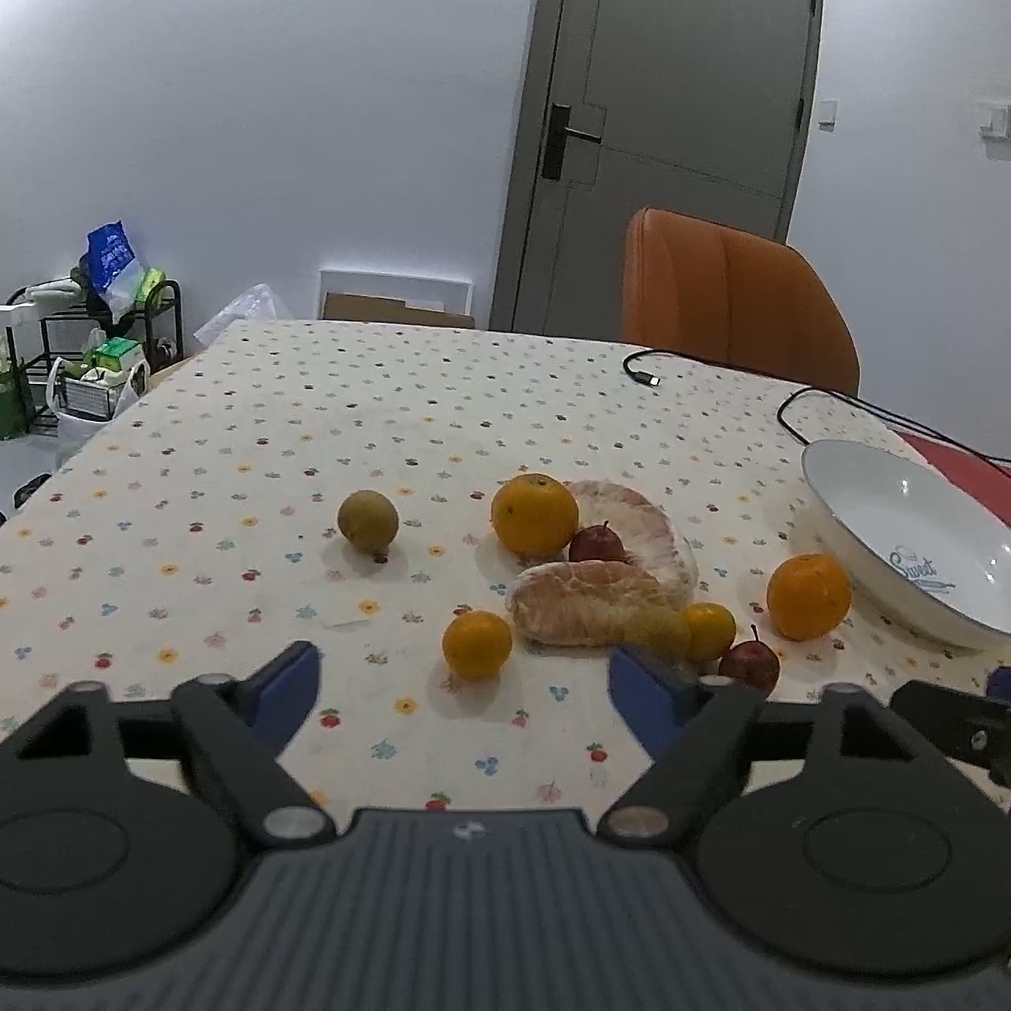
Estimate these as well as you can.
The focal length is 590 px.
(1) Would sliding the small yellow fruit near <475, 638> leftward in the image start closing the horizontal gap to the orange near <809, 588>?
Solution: no
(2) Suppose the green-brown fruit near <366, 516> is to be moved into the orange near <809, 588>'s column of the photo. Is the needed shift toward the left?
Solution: no
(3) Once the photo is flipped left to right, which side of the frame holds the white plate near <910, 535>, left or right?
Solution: left
